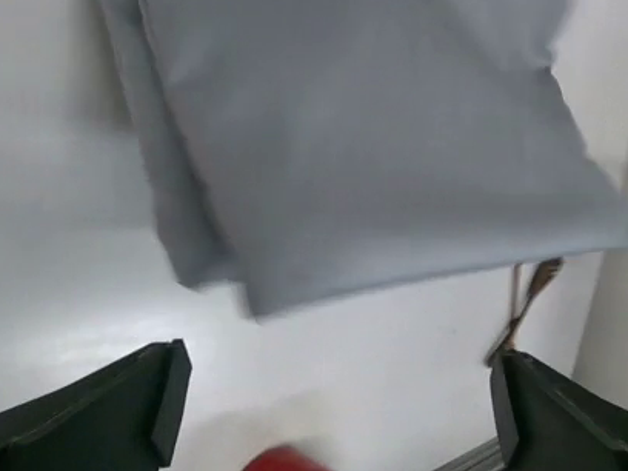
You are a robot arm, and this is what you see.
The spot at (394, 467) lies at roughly 22.8 in from the camera.
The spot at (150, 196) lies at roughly 13.1 in from the camera.
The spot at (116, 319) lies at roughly 13.2 in from the camera.
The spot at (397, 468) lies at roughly 23.0 in from the camera.
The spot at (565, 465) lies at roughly 3.8 in from the camera.
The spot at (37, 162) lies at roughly 11.5 in from the camera.
